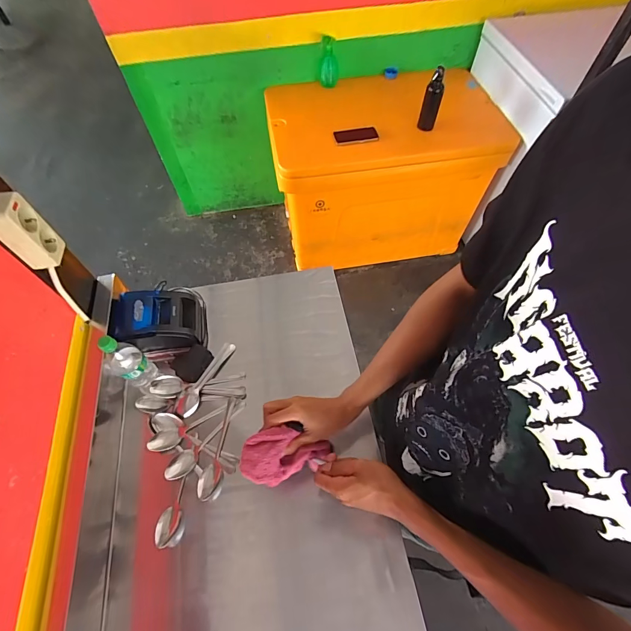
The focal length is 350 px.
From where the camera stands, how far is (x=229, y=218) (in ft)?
7.331

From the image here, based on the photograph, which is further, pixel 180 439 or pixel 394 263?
pixel 394 263

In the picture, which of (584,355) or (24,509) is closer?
(584,355)

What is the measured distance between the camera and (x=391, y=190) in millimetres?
1487

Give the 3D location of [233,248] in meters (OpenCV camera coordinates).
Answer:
(-0.474, -0.386, 2.043)

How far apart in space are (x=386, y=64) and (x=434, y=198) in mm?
691

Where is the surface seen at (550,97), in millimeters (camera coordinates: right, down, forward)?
(819, -760, 1225)

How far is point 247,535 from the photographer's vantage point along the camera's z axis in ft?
1.905

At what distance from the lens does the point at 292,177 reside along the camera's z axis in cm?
133.6

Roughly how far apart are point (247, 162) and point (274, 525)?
6.029 ft

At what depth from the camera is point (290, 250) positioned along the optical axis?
6.685 ft

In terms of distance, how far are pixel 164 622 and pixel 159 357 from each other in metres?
0.450

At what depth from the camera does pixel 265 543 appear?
1.865ft

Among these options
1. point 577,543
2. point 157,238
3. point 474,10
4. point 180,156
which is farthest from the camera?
point 157,238

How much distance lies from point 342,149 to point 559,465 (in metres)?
1.412

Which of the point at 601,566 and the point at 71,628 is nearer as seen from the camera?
the point at 601,566

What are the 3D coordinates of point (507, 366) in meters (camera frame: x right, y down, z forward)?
(0.154, 0.041, 0.282)

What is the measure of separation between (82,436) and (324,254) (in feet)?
4.310

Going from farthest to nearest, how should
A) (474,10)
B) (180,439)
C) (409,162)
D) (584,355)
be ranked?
(474,10) > (409,162) > (180,439) > (584,355)

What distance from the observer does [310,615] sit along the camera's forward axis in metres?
0.539

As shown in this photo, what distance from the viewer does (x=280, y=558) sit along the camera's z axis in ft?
1.836

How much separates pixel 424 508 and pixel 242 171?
6.412 ft

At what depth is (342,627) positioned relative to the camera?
20.82 inches
